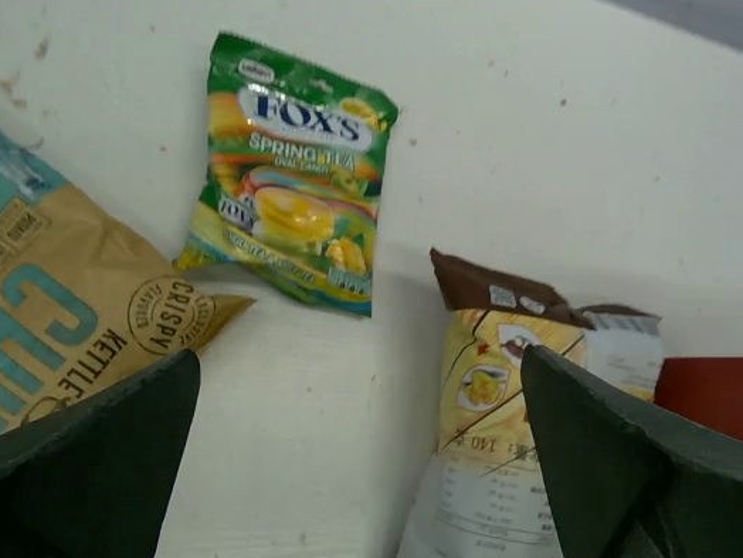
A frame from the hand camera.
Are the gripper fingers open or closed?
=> Open, holding nothing
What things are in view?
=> Three snack or sweet packets and part of a red object are on a white surface, with two dark gripper fingers in front.
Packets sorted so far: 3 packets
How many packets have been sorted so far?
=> 3 packets have been sorted so far.
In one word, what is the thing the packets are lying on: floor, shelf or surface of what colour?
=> White
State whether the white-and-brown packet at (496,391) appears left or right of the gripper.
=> right
